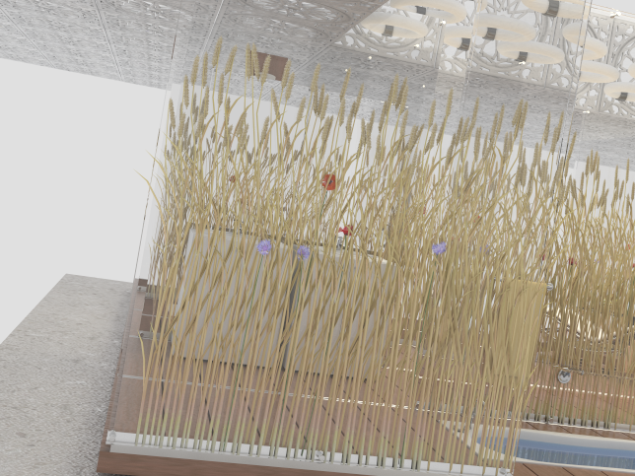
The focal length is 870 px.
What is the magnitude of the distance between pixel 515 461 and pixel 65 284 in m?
6.55

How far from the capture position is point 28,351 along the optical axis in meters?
5.95

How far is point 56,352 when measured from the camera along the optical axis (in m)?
6.06

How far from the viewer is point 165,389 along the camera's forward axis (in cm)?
368

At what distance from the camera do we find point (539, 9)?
12.7 feet

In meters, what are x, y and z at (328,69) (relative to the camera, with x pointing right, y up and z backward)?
(0.05, 0.72, -3.71)

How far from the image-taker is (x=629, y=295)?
5404mm

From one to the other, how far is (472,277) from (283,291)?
85cm

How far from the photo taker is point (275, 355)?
12.3 feet

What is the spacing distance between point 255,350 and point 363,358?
47 centimetres

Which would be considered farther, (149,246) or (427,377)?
(427,377)

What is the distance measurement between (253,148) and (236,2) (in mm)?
606

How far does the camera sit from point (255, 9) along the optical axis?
11.9ft

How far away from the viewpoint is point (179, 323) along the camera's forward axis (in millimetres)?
3669

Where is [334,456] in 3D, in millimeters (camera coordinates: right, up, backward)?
(77, -947, -3827)

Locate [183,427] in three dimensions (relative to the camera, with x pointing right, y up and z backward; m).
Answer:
(-0.55, -0.78, -3.70)

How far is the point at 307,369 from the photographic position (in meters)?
3.78

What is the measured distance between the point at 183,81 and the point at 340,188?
0.79 m

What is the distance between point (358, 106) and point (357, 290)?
792 mm
